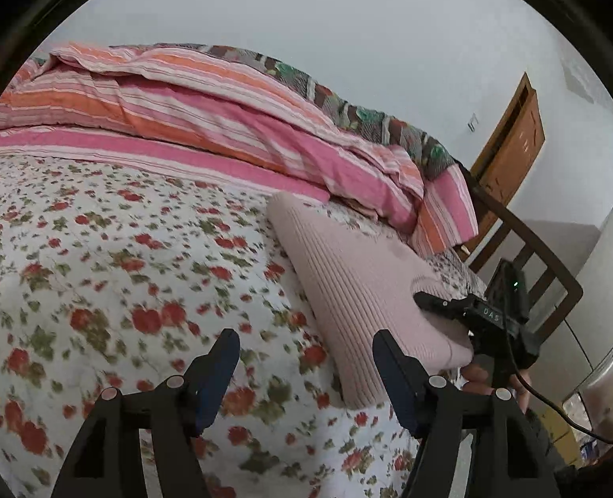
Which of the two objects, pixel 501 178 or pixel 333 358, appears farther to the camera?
pixel 501 178

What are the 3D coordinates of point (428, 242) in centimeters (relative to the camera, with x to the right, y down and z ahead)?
(34.2, -2.5, 62.6)

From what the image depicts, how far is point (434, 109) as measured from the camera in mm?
871

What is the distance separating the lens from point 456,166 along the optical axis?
62.7 centimetres

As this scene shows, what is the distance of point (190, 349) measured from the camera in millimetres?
140

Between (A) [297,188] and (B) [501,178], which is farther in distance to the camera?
(B) [501,178]

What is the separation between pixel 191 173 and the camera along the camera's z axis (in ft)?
1.212

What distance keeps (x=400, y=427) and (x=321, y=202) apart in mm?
463

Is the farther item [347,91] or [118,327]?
[347,91]

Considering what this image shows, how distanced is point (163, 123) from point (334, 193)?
16.56 inches

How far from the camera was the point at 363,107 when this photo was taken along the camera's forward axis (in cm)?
71.9

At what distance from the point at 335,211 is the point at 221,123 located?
31.8 cm

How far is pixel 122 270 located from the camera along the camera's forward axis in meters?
0.158

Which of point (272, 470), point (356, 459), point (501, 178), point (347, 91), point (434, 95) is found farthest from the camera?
point (501, 178)

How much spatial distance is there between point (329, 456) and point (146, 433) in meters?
0.128

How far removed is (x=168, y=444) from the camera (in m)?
0.041

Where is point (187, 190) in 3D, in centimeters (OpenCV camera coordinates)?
(-17.8, -9.1, 33.2)

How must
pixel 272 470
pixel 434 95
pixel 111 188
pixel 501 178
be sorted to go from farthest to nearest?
pixel 501 178
pixel 434 95
pixel 111 188
pixel 272 470

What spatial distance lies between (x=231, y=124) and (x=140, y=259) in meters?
0.337

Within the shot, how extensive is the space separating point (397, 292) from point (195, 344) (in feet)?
0.653

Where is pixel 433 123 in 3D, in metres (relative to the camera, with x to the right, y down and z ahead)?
(0.586, -0.599, 0.925)

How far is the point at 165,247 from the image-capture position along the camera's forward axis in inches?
8.23

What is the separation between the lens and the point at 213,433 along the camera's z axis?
0.105m
